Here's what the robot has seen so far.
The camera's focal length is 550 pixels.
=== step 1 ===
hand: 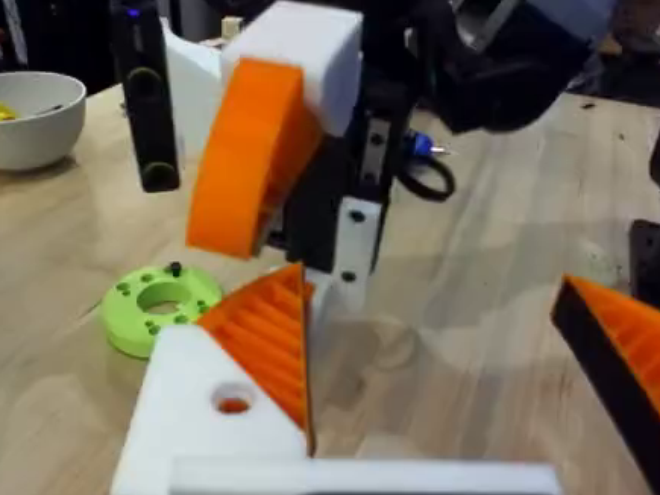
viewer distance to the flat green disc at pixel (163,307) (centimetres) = 42
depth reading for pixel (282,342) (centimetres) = 16
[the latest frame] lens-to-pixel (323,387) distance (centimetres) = 37
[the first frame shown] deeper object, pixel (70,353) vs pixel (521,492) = pixel (70,353)
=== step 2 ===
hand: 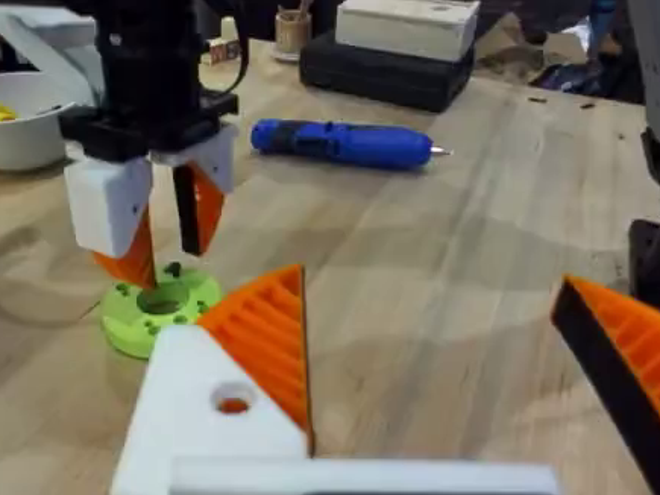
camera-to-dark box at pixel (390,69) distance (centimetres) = 79
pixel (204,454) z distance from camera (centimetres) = 11
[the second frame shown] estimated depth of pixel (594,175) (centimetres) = 67
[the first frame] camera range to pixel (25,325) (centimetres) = 40
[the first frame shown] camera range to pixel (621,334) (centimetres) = 17
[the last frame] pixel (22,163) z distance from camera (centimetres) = 56
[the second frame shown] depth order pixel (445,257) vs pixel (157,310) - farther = pixel (445,257)
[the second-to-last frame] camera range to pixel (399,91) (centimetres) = 24
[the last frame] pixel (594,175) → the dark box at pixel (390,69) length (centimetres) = 31
